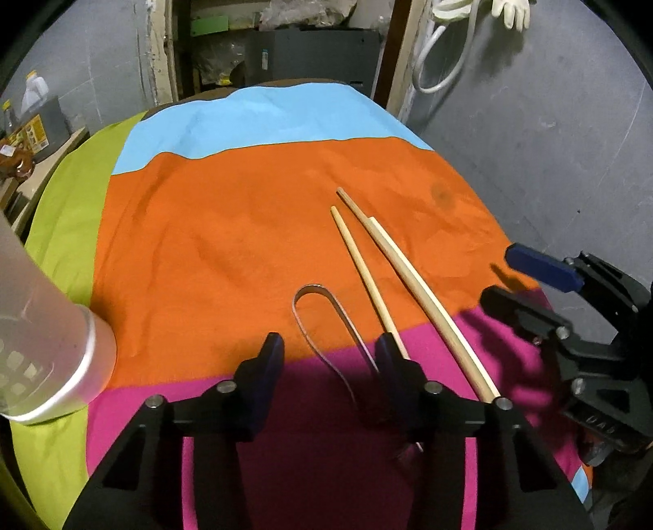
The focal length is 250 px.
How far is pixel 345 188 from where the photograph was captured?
18.6cm

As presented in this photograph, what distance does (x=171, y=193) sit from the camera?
161 mm

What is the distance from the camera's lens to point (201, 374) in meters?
0.103

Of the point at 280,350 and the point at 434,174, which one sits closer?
the point at 280,350

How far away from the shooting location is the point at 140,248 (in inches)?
5.28

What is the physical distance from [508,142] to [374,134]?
556mm

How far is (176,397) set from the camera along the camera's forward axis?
0.306ft

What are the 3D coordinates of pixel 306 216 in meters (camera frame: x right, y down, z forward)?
(-0.014, -0.039, 0.165)

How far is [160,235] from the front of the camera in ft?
0.465

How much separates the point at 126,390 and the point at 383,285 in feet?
0.519

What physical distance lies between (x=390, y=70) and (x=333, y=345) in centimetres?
89.9

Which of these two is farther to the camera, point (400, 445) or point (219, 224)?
point (219, 224)

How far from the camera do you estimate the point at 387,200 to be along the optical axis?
18.6 centimetres

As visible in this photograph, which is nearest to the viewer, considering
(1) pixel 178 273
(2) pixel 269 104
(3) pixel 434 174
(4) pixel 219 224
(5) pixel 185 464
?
(5) pixel 185 464

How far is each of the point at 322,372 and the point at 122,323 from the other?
122 millimetres

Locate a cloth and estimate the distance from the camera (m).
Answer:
(245, 244), 0.147 m

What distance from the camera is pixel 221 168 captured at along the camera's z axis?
18.3 centimetres

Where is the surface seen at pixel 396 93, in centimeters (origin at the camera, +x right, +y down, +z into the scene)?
(23.1, -60.8, 65.3)
